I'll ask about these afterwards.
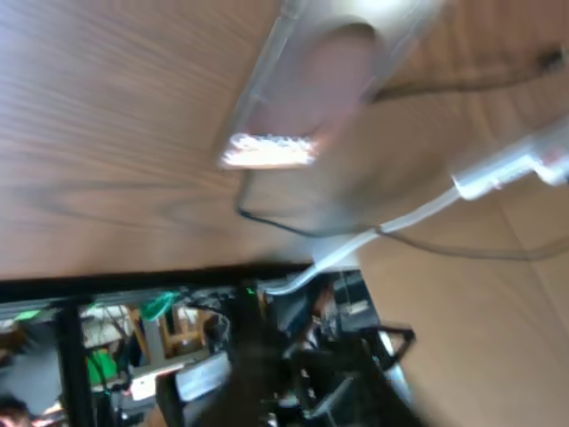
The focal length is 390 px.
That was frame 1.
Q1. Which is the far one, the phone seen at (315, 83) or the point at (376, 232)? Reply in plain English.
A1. The point at (376, 232) is further away.

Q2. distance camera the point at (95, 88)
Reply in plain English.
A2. It's about 18.9 cm away.

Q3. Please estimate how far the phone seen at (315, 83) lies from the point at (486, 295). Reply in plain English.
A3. 78.4 cm

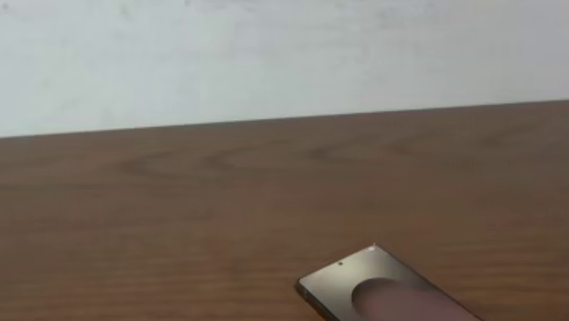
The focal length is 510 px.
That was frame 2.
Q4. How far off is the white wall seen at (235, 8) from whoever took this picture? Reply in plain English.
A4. The camera is 55.8 cm from the white wall seen at (235, 8).

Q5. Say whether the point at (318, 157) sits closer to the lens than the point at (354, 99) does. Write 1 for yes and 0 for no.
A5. 1

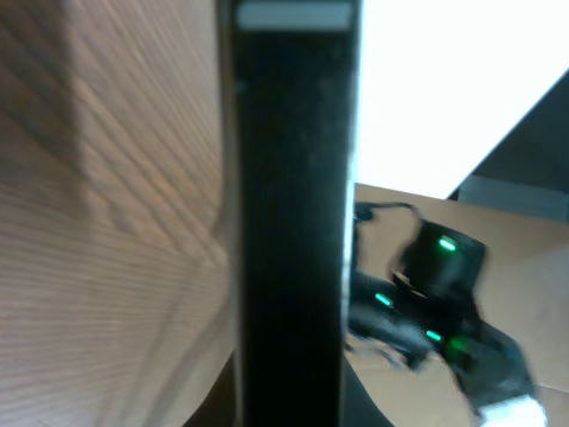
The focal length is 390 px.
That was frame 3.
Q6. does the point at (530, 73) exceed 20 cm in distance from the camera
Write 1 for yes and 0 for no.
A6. 1

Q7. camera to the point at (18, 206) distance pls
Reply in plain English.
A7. Depth: 15.4 cm.

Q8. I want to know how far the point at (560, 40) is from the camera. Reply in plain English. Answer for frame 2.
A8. It's 66.1 cm away.

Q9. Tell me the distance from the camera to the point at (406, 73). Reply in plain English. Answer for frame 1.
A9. 25.5 cm or so.

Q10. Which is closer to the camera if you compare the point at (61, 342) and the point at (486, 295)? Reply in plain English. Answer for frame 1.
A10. That would be the point at (61, 342).

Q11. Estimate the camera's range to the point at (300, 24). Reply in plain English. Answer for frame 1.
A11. 18.8 cm.

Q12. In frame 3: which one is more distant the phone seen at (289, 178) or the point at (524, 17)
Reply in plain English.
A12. The farther one is the point at (524, 17).

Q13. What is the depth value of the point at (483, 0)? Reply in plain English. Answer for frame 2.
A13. It's about 61.6 cm away.

